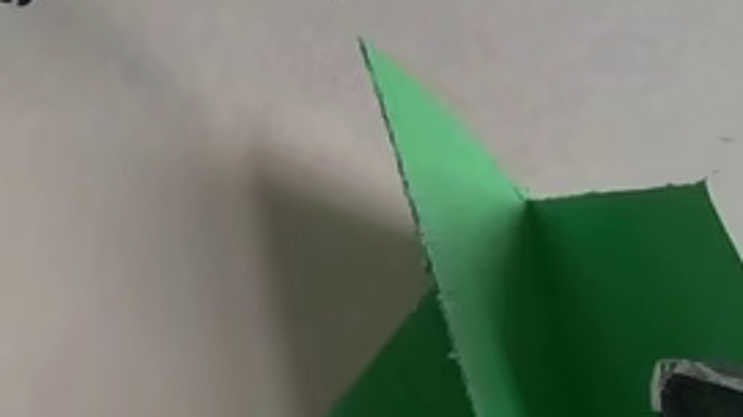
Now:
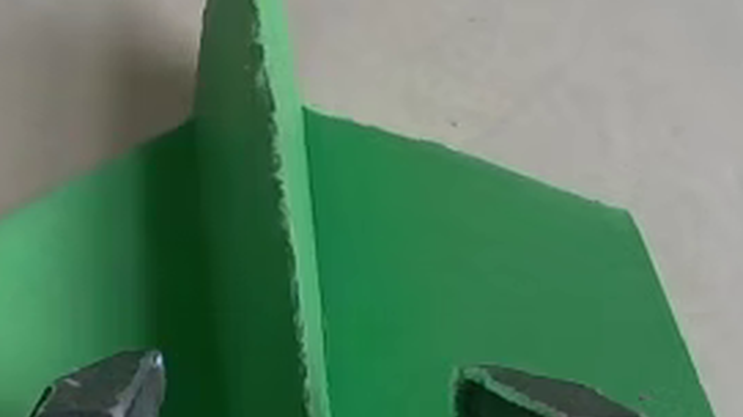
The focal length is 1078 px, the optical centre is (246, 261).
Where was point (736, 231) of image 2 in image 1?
out of view
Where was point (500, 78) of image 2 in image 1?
out of view
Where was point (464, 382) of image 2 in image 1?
on the gripper
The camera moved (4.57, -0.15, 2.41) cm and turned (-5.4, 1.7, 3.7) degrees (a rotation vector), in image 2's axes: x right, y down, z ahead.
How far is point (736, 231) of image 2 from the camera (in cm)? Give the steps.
In image 1: out of view, so can't triangulate
Depth ≈ 15.6 cm
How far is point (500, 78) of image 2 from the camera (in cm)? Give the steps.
In image 1: out of view, so can't triangulate
Depth ≈ 17.9 cm
